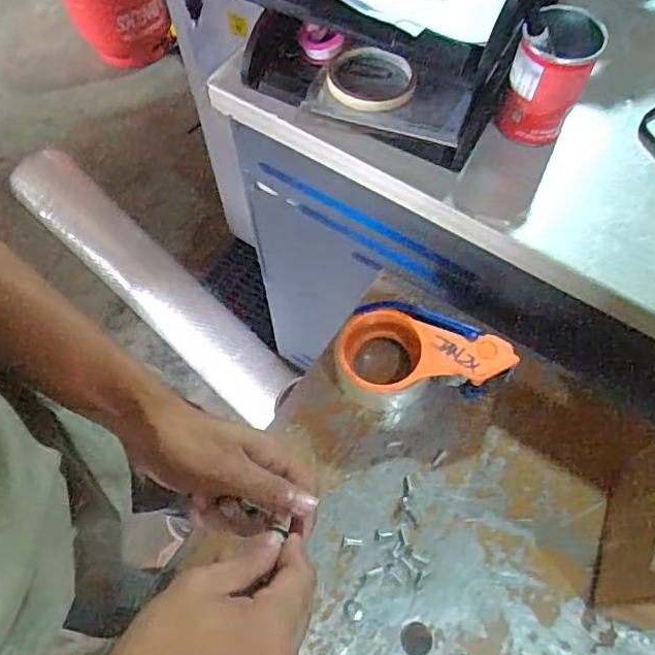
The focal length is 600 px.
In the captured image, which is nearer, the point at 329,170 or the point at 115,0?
the point at 329,170

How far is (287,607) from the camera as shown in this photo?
0.980 feet

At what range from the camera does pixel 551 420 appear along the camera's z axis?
1.827 ft

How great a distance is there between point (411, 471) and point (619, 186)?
32.3 cm

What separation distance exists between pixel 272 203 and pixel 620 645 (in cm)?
58.4

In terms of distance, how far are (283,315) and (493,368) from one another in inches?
23.65

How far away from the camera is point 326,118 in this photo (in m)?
0.576

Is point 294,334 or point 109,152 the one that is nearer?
point 294,334

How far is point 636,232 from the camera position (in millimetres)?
526

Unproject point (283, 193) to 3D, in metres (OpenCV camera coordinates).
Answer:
(-0.054, -0.162, 0.721)

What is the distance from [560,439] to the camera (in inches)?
21.61

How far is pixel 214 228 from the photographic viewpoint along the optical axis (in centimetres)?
155.8

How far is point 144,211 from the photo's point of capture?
1.628m

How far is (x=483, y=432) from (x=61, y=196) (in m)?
1.276

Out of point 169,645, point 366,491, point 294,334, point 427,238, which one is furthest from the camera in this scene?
point 294,334

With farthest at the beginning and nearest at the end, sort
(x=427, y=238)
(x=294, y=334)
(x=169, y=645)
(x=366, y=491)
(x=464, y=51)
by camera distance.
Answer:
(x=294, y=334), (x=427, y=238), (x=366, y=491), (x=464, y=51), (x=169, y=645)

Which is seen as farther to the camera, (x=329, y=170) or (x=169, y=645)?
(x=329, y=170)

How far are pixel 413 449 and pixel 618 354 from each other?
8.29 inches

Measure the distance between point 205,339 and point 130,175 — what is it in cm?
63.0

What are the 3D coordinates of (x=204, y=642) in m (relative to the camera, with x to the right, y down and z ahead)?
(-0.060, 0.154, 0.288)

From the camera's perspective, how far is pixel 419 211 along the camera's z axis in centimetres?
58.0

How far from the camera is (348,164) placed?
587mm

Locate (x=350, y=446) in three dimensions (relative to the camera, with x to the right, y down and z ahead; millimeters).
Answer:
(21, 111, 555)
